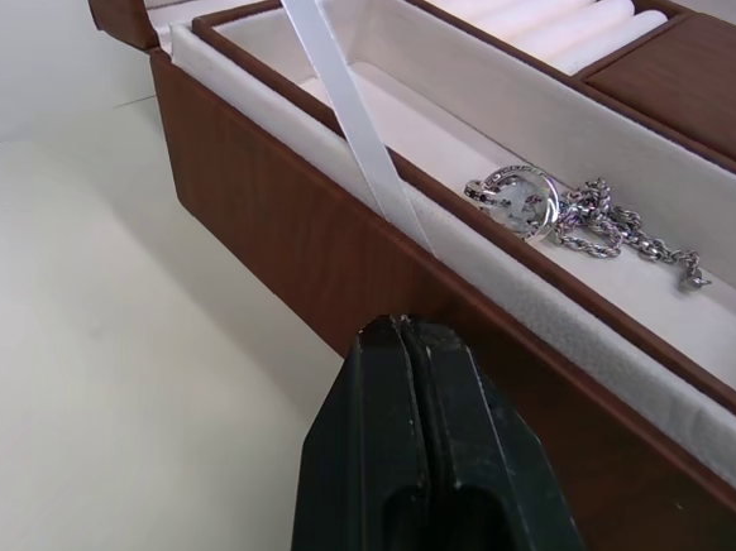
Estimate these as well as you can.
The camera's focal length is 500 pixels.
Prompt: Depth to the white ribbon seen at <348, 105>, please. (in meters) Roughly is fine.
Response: 0.09 m.

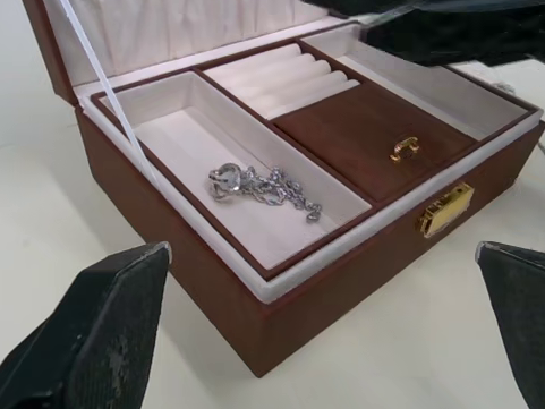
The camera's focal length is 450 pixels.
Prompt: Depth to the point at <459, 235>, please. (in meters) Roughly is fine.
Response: 0.26 m.

